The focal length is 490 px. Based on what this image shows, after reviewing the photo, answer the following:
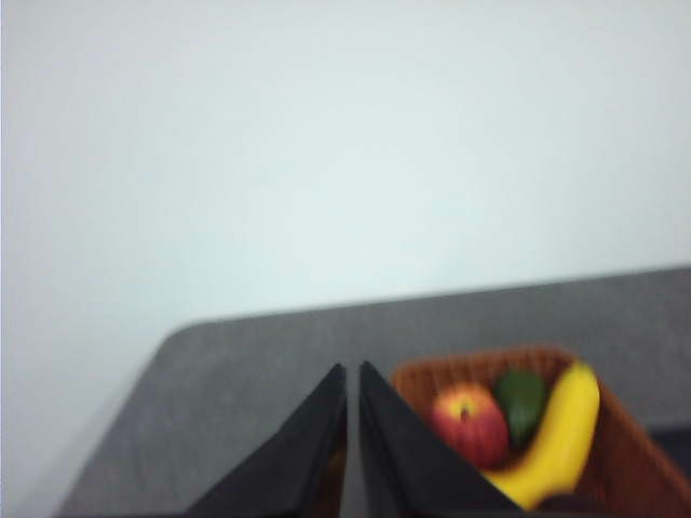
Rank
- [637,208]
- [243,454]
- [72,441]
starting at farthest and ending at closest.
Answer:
[72,441], [637,208], [243,454]

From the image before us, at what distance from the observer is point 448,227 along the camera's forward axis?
74.8 centimetres

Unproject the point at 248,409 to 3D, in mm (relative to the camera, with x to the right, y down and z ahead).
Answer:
(-123, 177, 578)

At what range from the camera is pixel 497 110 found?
0.691m

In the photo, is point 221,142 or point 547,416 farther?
point 221,142

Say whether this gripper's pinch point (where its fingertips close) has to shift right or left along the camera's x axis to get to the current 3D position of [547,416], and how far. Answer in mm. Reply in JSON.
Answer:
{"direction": "right", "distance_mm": 168}

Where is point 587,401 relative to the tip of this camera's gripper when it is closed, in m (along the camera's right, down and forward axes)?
(0.201, 0.093, 0.302)

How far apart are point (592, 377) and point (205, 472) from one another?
0.383 m

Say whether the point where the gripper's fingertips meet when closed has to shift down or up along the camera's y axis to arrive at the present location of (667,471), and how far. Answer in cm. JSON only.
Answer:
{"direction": "down", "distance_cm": 12.5}

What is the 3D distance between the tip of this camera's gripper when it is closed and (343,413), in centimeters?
1.8

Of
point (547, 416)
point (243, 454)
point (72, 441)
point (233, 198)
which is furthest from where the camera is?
point (72, 441)

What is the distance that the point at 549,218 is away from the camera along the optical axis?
2.478 ft

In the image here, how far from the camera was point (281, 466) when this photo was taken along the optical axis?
0.255 ft

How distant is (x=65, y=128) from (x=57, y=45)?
4.06 inches

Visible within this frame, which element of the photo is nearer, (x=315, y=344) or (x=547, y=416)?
(x=547, y=416)

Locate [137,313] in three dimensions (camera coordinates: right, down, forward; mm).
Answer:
(-333, 83, 761)

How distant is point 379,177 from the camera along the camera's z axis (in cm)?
71.2

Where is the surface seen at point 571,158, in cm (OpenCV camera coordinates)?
(32.0, -14.9, 72.3)

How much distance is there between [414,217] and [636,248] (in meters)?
0.367

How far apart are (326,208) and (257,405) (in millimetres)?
294

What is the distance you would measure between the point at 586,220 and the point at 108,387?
0.807 meters

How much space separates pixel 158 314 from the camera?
764 millimetres

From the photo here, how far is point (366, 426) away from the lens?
0.099 meters

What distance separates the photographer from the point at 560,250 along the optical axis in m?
0.778

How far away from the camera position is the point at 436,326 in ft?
2.301

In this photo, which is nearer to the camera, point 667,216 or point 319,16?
point 319,16

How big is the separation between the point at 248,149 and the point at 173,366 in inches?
12.59
